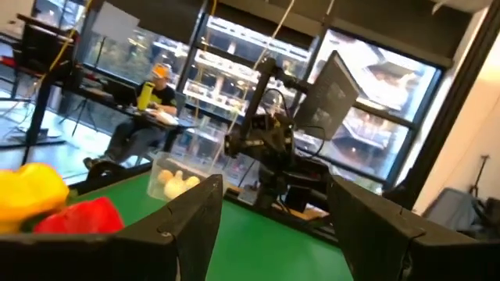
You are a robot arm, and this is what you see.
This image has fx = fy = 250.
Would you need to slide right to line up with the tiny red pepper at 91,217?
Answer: No
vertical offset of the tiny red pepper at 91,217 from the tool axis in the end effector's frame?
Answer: Down: 98 mm
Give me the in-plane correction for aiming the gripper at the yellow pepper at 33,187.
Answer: Left: 240 mm and down: 78 mm
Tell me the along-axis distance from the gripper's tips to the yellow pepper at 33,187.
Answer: 134 mm
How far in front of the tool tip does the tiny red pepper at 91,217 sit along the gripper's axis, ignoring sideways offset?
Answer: 111 mm
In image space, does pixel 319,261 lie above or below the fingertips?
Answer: Below
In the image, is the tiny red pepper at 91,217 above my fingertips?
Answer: No
